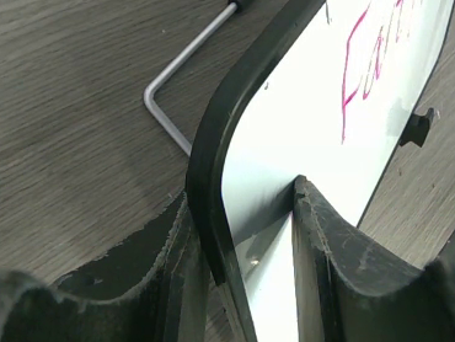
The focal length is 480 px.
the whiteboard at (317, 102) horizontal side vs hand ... Right
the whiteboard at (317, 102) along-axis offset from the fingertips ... 1.3 cm
